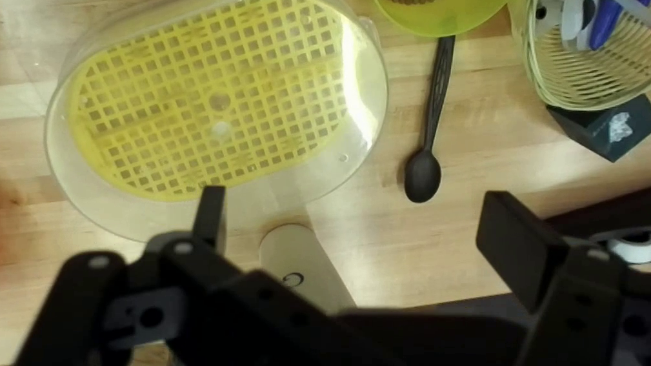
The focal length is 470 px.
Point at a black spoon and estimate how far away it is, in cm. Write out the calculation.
Location: (424, 176)
Endpoints: (419, 202), (434, 56)
Size in pixels = √((434 - 419)² + (202 - 56)²) = 147 px
Physical size ≈ 13.0 cm
Depth = focal length × physical size / size in pixels = 470 × 13.0 / 147 = 41.6 cm
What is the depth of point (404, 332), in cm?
9.1
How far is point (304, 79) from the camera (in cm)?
36.9
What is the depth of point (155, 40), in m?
0.343
